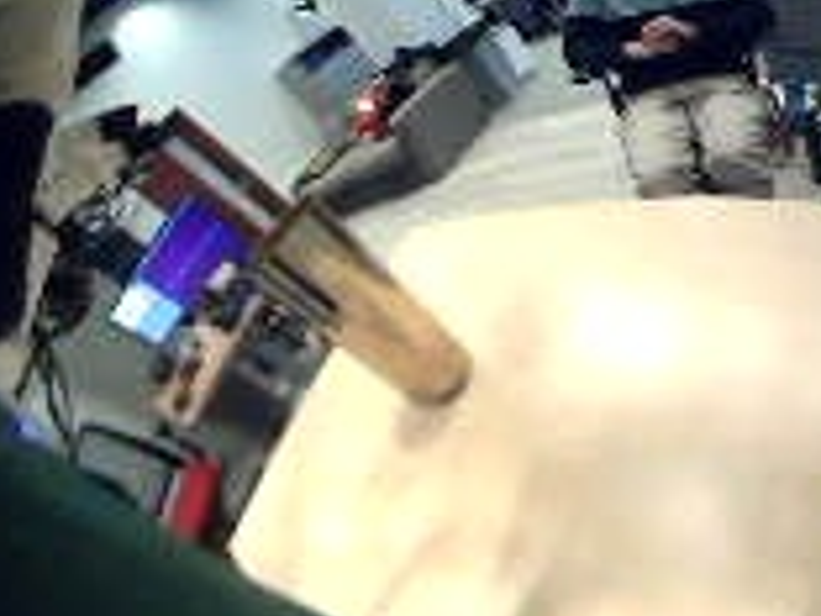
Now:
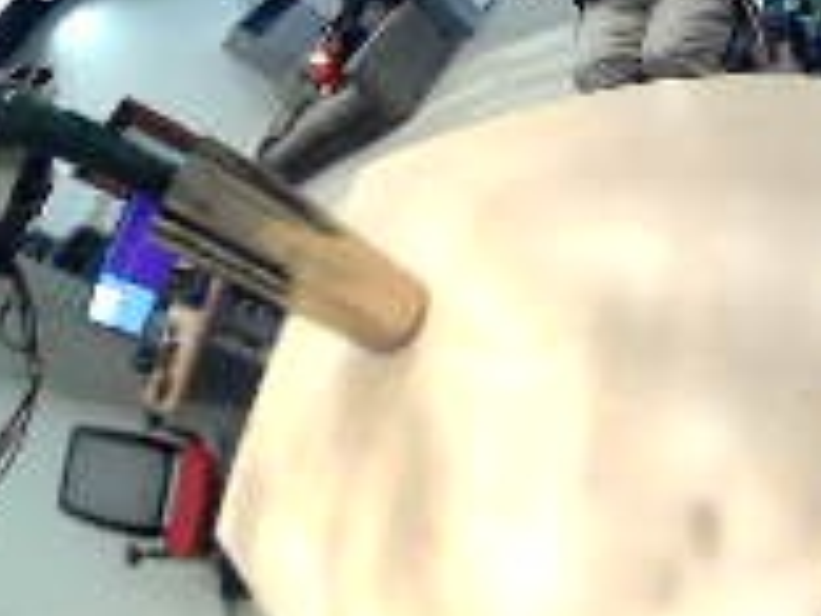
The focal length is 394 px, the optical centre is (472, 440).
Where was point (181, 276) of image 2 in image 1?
[212, 297]
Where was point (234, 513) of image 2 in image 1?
[253, 535]
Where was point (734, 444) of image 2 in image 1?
[720, 516]
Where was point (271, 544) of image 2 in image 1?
[294, 570]
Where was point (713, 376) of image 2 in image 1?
[708, 460]
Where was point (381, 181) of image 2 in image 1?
[430, 246]
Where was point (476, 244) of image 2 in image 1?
[516, 323]
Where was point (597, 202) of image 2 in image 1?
[625, 302]
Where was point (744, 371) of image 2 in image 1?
[733, 458]
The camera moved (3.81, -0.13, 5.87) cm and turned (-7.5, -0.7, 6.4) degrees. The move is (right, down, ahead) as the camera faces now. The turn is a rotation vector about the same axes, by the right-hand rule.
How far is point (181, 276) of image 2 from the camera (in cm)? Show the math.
Match in image 1: (212, 297)
Lens distortion: too large to triangulate
Estimated depth ≈ 154.7 cm
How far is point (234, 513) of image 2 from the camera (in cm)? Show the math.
Match in image 1: (253, 535)
Lens distortion: too large to triangulate
Estimated depth ≈ 61.9 cm
